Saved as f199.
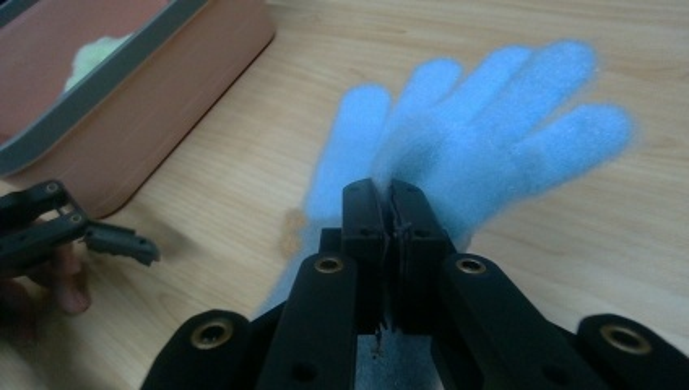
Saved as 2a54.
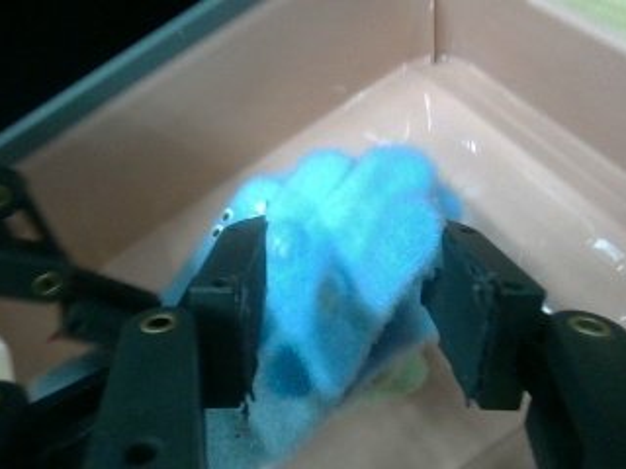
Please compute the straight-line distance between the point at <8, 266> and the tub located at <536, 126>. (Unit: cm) Somewhere around 21.2 centimeters.
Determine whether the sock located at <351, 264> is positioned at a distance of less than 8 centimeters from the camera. No
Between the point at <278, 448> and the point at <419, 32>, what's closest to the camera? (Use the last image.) It's the point at <278, 448>.
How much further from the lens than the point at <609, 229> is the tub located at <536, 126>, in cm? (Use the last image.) 2.8 centimeters behind.
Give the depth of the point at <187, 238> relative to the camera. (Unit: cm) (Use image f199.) Around 24.8 centimeters.
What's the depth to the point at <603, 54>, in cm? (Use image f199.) Its depth is about 25.4 centimeters.
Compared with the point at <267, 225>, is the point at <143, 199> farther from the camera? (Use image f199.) Yes
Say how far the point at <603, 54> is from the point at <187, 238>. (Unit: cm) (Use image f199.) 32.6 centimeters
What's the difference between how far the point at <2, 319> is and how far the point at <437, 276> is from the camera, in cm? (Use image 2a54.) 7.5 centimeters behind.
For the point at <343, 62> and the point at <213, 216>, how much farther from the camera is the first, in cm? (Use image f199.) Approximately 5.6 centimeters.
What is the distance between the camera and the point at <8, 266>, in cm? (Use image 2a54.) Around 7.8 centimeters.
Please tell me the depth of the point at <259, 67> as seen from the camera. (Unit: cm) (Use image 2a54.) Roughly 19.7 centimeters.
